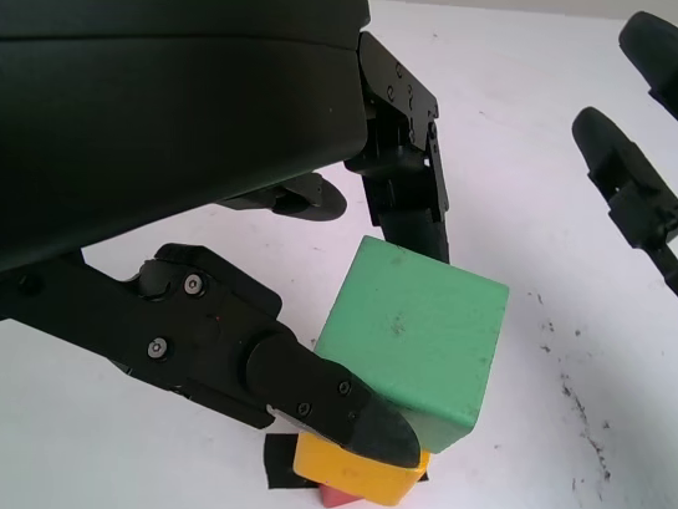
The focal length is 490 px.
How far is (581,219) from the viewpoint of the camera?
413 millimetres

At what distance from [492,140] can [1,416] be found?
1.437ft

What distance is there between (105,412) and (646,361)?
352mm

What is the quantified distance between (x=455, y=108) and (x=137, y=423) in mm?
397

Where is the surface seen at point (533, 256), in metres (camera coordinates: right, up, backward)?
(0.151, -0.002, -0.383)

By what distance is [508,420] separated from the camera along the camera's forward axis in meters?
0.303

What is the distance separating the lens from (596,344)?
1.119 feet

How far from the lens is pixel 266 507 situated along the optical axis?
0.259m

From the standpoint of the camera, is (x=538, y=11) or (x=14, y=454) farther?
(x=538, y=11)

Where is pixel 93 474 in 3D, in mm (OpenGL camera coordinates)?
(-133, -120, -258)

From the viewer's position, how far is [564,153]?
463mm

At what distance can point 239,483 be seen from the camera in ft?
0.869

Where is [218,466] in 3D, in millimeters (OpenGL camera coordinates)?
(-67, -118, -269)

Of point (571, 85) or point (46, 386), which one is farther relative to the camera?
point (571, 85)

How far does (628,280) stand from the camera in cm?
37.8

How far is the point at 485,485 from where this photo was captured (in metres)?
0.278

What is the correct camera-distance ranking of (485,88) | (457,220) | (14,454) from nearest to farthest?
1. (14,454)
2. (457,220)
3. (485,88)

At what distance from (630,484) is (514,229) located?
7.63 inches

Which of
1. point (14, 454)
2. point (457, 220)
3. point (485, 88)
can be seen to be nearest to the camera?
point (14, 454)

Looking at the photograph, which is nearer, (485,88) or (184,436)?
(184,436)

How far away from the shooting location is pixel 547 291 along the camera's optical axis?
0.365 meters

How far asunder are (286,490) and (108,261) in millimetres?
198

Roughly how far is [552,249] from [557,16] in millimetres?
400
